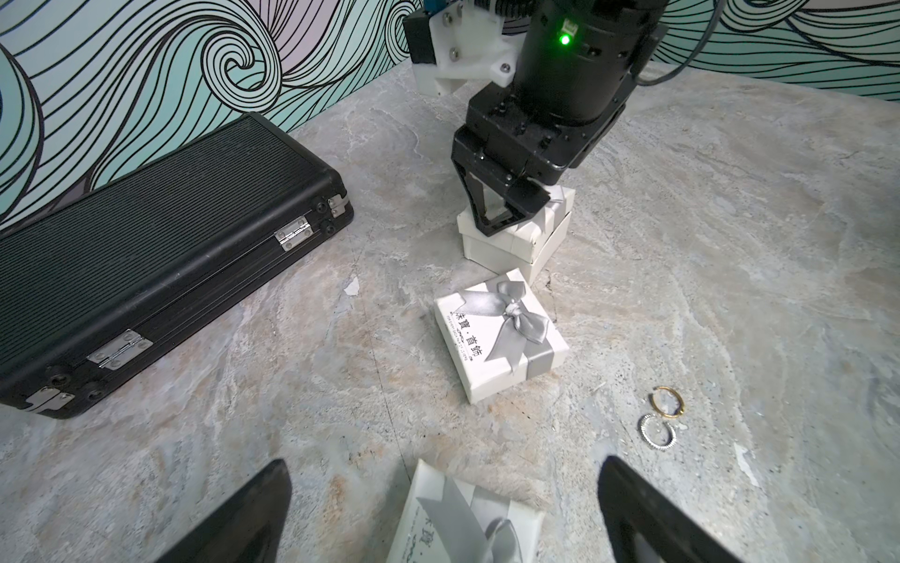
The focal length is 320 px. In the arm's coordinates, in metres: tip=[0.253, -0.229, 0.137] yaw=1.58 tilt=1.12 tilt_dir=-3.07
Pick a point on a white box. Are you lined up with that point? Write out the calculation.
White box: at (454, 513)
Where the gripper would land if lowered straight down: (468, 499)
Gap right in the image ≈ -0.007 m
Gap up in the image ≈ -0.006 m
Image right, in the arm's axes = (cos(yaw), sin(yaw)) = (cos(1.58), sin(1.58)) = (-0.009, 1.000)
Image up, in the arm's axes = (-sin(yaw), cos(yaw)) = (-1.000, -0.009)
Move = gap right · image right + gap up · image up = -0.007 · (-0.009, 1.000) + (-0.006) · (-1.000, -0.009) = (0.006, -0.007) m
New position = tip + move = (0.253, -0.229) + (0.006, -0.007) = (0.259, -0.236) m
Length of the move = √(0.006² + (-0.007)²) = 0.009 m
Lined up (within 0.02 m)? 0.009 < 0.02, so yes
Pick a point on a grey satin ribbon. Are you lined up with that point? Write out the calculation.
Grey satin ribbon: at (476, 532)
Where the gripper would land if lowered straight down: (468, 499)
Gap right in the image ≈ 0.004 m
Gap up in the image ≈ -0.014 m
Image right, in the arm's axes = (cos(yaw), sin(yaw)) = (cos(1.58), sin(1.58)) = (-0.009, 1.000)
Image up, in the arm's axes = (-sin(yaw), cos(yaw)) = (-1.000, -0.009)
Move = gap right · image right + gap up · image up = 0.004 · (-0.009, 1.000) + (-0.014) · (-1.000, -0.009) = (0.014, 0.004) m
New position = tip + move = (0.253, -0.229) + (0.014, 0.004) = (0.267, -0.225) m
Length of the move = √(0.014² + 0.004²) = 0.015 m
Lined up (within 0.02 m)? 0.015 < 0.02, so yes
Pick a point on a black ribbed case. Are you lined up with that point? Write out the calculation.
Black ribbed case: at (123, 270)
Where the gripper would land if lowered straight down: (468, 499)
Gap right in the image ≈ -0.285 m
Gap up in the image ≈ 0.157 m
Image right, in the arm's axes = (cos(yaw), sin(yaw)) = (cos(1.58), sin(1.58)) = (-0.009, 1.000)
Image up, in the arm's axes = (-sin(yaw), cos(yaw)) = (-1.000, -0.009)
Move = gap right · image right + gap up · image up = -0.285 · (-0.009, 1.000) + 0.157 · (-1.000, -0.009) = (-0.154, -0.286) m
New position = tip + move = (0.253, -0.229) + (-0.154, -0.286) = (0.099, -0.515) m
Length of the move = √((-0.154)² + (-0.286)²) = 0.325 m
Lined up (within 0.02 m)? 0.325 ≥ 0.02, so no
